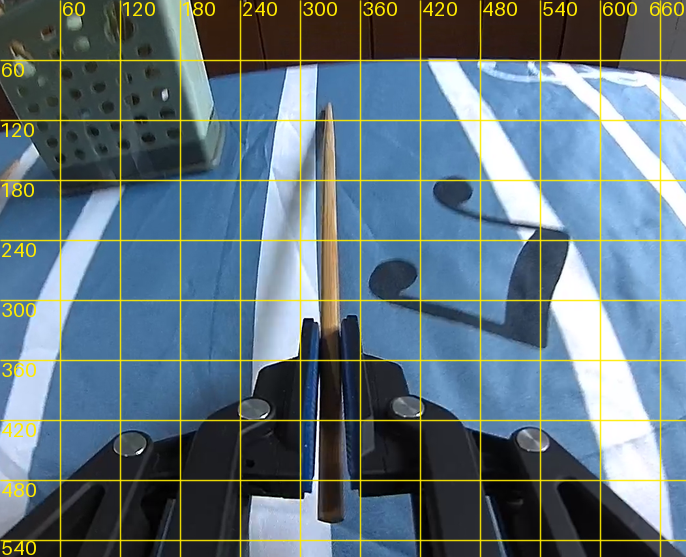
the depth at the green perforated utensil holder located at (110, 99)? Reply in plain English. The range from the camera to the green perforated utensil holder located at (110, 99) is 7.5 inches.
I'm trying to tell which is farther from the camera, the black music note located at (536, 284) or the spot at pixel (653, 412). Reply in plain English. Of the black music note located at (536, 284) and the spot at pixel (653, 412), the camera is farther from the black music note located at (536, 284).
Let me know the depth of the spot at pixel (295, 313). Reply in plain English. The image puts the spot at pixel (295, 313) at a depth of 6.8 inches.
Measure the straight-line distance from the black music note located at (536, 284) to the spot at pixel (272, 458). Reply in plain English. The vector from the black music note located at (536, 284) to the spot at pixel (272, 458) has a length of 5.8 inches.
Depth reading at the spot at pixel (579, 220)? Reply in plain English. The camera sees the spot at pixel (579, 220) at a depth of 7.8 inches.
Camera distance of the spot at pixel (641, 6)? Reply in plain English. Measured from the camera, the spot at pixel (641, 6) is 40.1 inches away.
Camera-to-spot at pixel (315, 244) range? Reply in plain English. In camera coordinates, the spot at pixel (315, 244) has a depth of 7.8 inches.
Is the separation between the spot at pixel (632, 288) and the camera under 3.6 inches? No.
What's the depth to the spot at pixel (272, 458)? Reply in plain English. Seen from the camera, the spot at pixel (272, 458) lies at a depth of 2.9 inches.
